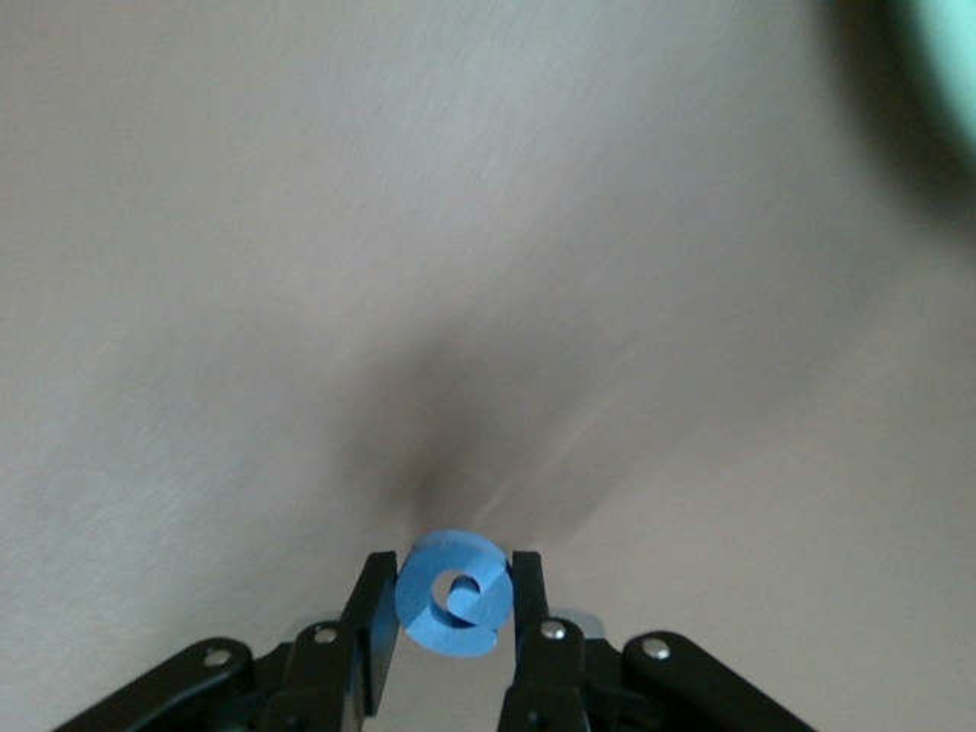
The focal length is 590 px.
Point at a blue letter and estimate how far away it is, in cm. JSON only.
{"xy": [453, 597], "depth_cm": 14.3}
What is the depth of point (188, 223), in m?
0.16
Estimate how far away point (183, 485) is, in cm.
16.9
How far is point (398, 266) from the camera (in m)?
0.17
